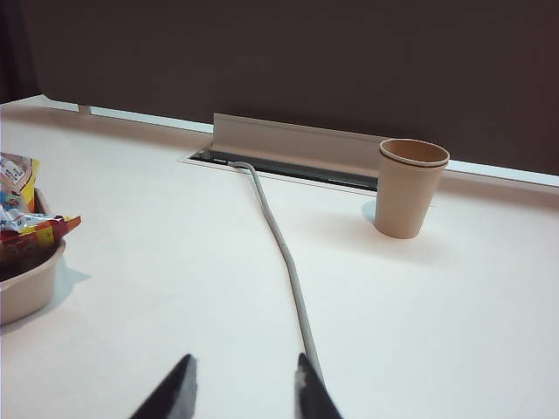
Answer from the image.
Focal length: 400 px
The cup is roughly 0.061m across.
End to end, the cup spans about 0.114m.
